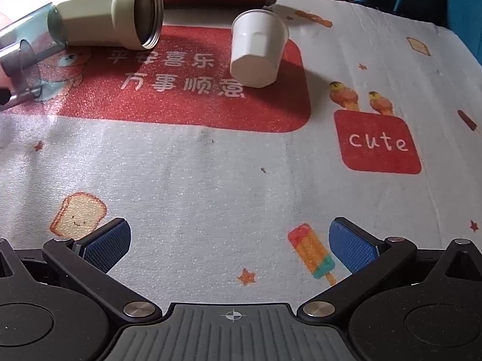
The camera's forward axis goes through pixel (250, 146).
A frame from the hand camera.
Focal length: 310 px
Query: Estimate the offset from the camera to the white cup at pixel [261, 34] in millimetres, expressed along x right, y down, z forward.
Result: [28, -112, 289]
